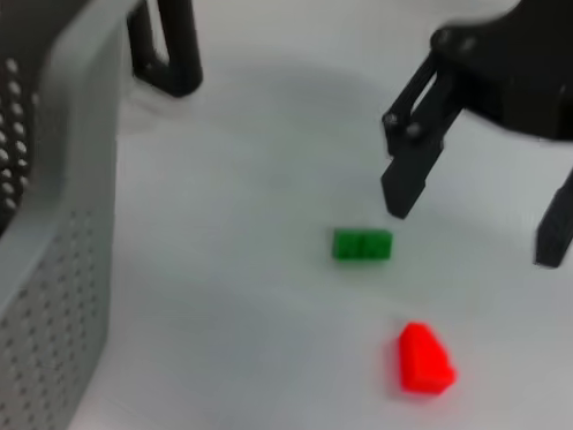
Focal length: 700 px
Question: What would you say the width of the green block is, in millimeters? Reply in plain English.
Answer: Probably around 18 mm.

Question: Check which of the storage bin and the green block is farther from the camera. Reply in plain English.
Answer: The green block is deeper.

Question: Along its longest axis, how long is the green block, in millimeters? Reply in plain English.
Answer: I'd say 33 mm.

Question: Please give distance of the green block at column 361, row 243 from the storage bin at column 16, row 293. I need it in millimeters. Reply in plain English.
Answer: Somewhere around 245 mm.

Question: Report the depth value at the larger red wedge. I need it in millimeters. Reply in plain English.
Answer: About 340 mm from the camera.

